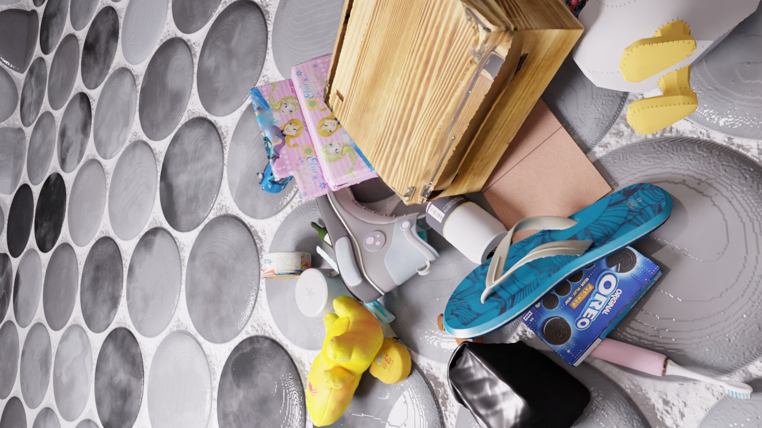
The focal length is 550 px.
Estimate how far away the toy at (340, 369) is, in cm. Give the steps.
Endpoints: (370, 311), (311, 419)
Actual span: about 19.0 cm
Apparent span = sqrt((370 - 311)^2 + (419 - 311)^2) = 123 px
Distance = focal length * actual span / apparent span = 550 * 19.0 / 123 = 85.0 cm
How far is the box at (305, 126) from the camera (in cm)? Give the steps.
Endpoints: (292, 67), (339, 189)
Actual span: about 20.4 cm
Apparent span = sqrt((339 - 292)^2 + (189 - 67)^2) = 131 px
Distance = focal length * actual span / apparent span = 550 * 20.4 / 131 = 85.6 cm
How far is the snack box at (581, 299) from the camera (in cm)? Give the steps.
Endpoints: (546, 344), (638, 251)
Actual span: about 15.3 cm
Apparent span = sqrt((638 - 546)^2 + (344 - 251)^2) = 131 px
Distance = focal length * actual span / apparent span = 550 * 15.3 / 131 = 64.2 cm
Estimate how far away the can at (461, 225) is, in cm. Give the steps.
Endpoints: (431, 201), (492, 252)
Actual span: about 11.0 cm
Apparent span = sqrt((492 - 431)^2 + (252 - 201)^2) = 80 px
Distance = focal length * actual span / apparent span = 550 * 11.0 / 80 = 75.6 cm
